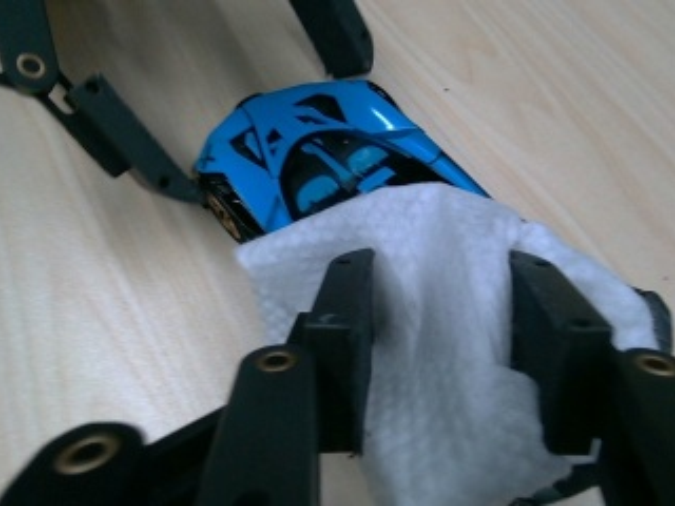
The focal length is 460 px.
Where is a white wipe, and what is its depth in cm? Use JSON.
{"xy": [456, 452], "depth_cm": 7.9}
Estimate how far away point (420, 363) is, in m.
0.089
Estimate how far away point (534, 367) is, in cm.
7.8
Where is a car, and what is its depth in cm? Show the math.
Position in the image: (315, 142)
Edges: (197, 177), (425, 134)
Span in the image = √((425 − 197)² + (177 − 134)²) = 232 px
Real span ≈ 7.3 cm
Depth = focal length × real span / span in the image = 460 × 7.3 / 232 = 14.5 cm
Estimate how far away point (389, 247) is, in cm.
9.8
